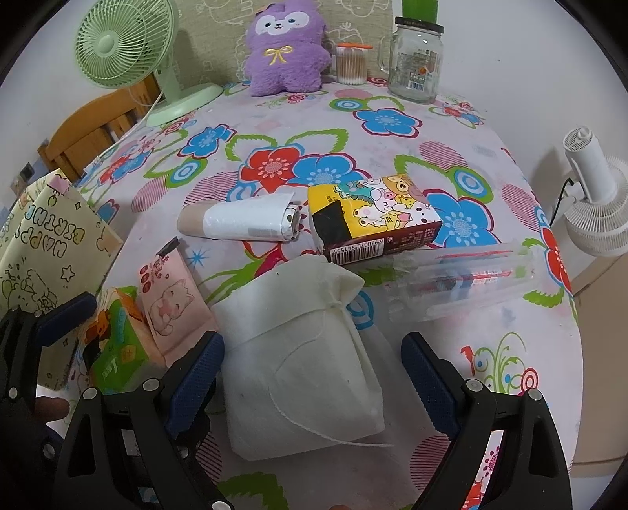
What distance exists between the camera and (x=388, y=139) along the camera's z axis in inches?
8.48

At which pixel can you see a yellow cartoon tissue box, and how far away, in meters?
(373, 216), 0.130 meters

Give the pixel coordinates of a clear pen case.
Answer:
(459, 275)

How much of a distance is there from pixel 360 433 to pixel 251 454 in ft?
0.166

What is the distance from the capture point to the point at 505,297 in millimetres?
121

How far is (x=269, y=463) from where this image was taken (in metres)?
0.089

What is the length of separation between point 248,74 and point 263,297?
1.305 feet

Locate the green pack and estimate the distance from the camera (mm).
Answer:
[114,345], 97 mm

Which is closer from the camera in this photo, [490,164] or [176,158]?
[490,164]

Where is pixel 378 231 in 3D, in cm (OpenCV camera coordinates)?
(3.5, -2.0, 12.4)

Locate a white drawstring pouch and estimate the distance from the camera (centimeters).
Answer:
(306, 365), 9.0 centimeters

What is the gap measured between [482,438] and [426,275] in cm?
8.1

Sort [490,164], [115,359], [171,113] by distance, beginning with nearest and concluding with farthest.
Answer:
1. [115,359]
2. [490,164]
3. [171,113]

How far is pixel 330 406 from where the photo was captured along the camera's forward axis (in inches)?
3.22

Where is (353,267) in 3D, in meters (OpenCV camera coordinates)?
(0.024, -0.001, 0.141)

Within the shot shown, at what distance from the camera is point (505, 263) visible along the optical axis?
0.110 meters

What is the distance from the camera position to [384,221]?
0.412 ft

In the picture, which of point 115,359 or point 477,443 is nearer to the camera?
point 477,443

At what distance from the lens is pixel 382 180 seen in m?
0.142

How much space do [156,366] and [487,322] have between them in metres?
0.188

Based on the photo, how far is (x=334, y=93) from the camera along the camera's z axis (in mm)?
297
